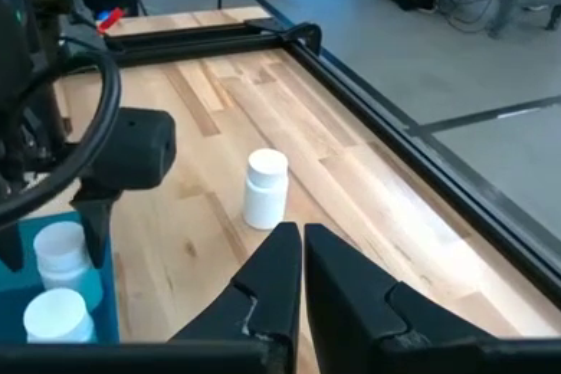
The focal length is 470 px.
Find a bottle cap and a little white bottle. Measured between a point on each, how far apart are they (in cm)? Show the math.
Bottle cap: pixel (56, 317), depth ≈ 28.1 cm
Little white bottle: pixel (59, 243), depth ≈ 32.9 cm
Offset in the image plane ≈ 4.1 cm
Depth offset = 32.9 - 28.1 = 4.8 cm
Distance = √(offset in the image plane² + depth offset²) = √(4.1² + 4.8²) = 6.3 cm
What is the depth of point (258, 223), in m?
0.453
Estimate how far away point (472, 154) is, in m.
2.092
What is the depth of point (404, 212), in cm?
49.0
